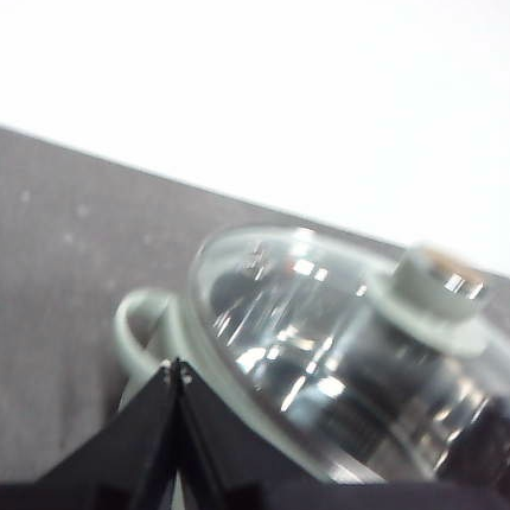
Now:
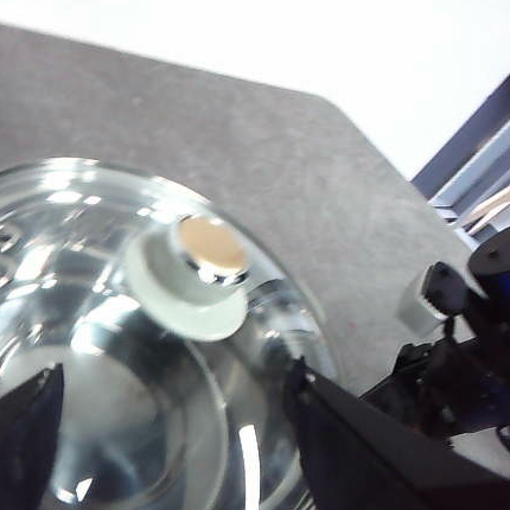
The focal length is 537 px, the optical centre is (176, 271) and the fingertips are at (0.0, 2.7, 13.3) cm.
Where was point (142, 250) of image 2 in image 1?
[384, 280]
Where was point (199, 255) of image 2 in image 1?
[442, 268]
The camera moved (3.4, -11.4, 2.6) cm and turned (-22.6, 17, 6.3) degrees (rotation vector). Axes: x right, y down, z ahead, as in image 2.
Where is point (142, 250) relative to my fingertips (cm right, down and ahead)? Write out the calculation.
Match in image 1: (384, 280)
Lens distortion: small
Corrected for the turn = (384, 280) rotated by (22.6, -17, -6.3) degrees = (211, 49)
Shift in y = 49 - 250 = -201 px
Pixels from centre = 49 - 271 = -222 px
Depth = (focal length * move down - pixels from centre * move ahead) / shift = (537 * (-11.4) - (-222) * 2.6) / (-201) = (-6121.8 - (-577.2)) / (-201) = -5544.6 / (-201) = 27.6 cm
Right of the camera = (x - centre x) * depth / focal length = (142 - 176) * 27.6 / 537 = -1.7 cm
Down from the camera = (y - centre y) * depth / focal length = (250 - 271) * 27.6 / 537 = -1.1 cm
Offset = (right, down, depth) - fingertips = (-1.7, -1.1, 27.6) - (0.0, 2.7, 13.3) = (-1.7, -3.8, 14.3) cm
Between the fingers? no
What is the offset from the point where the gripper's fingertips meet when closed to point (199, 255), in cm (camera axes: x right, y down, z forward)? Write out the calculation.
Match in image 1: (442, 268)
Lens distortion: small
Corrected for the turn = (442, 268) rotated by (22.6, -17, -6.3) degrees = (264, 33)
Shift in y = 33 - 255 = -222 px
Pixels from centre = 33 - 271 = -238 px
Depth = (focal length * move down - pixels from centre * move ahead) / shift = (537 * (-11.4) - (-238) * 2.6) / (-222) = (-6121.8 - (-618.8)) / (-222) = -5503 / (-222) = 24.8 cm
Right of the camera = (x - centre x) * depth / focal length = (199 - 176) * 24.8 / 537 = 1.1 cm
Down from the camera = (y - centre y) * depth / focal length = (255 - 271) * 24.8 / 537 = -0.7 cm
Offset = (right, down, depth) - fingertips = (1.1, -0.7, 24.8) - (0.0, 2.7, 13.3) = (1.1, -3.4, 11.5) cm
Between the fingers? no
